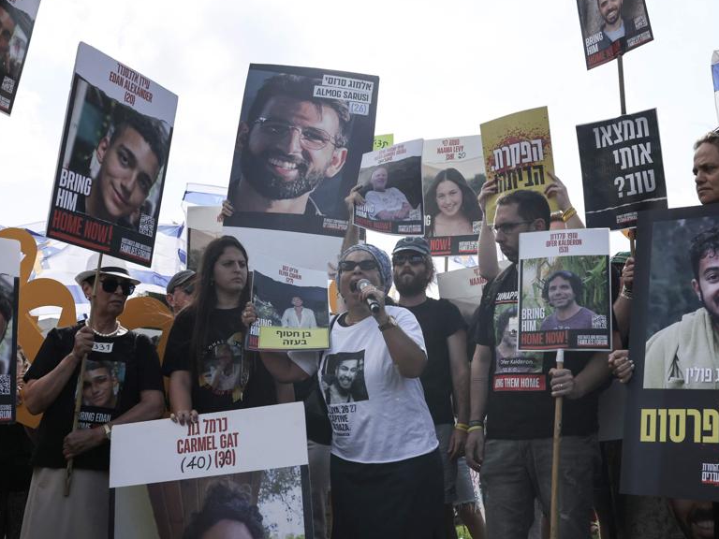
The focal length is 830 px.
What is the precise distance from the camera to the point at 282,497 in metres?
3.75

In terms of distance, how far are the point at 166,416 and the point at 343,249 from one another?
5.43 feet

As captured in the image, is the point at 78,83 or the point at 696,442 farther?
the point at 78,83

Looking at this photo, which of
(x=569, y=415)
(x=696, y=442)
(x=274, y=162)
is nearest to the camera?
(x=696, y=442)

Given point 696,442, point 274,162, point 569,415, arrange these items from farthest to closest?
point 274,162 → point 569,415 → point 696,442

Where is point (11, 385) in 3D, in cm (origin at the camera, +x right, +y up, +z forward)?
(-157, -52, 375)

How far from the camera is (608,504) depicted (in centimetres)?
446

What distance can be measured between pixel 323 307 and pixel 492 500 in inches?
53.3

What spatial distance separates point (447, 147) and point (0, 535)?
4218 millimetres

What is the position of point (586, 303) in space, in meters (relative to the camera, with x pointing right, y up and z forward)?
(1.00, -0.15, 3.66)

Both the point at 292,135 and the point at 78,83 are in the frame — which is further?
the point at 292,135

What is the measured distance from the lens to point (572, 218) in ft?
15.8

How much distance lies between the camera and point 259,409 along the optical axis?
3.84m

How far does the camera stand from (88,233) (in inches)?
165

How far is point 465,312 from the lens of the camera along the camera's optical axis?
5.88 meters

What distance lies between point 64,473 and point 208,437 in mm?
774

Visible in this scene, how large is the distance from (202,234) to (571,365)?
10.9 ft

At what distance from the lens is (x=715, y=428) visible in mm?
3361

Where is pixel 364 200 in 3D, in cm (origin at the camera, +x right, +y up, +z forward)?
(3, 44, 543)

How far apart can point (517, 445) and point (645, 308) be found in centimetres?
96

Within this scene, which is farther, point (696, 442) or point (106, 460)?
point (106, 460)

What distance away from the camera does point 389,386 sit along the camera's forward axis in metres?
4.15

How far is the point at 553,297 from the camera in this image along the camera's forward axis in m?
3.68
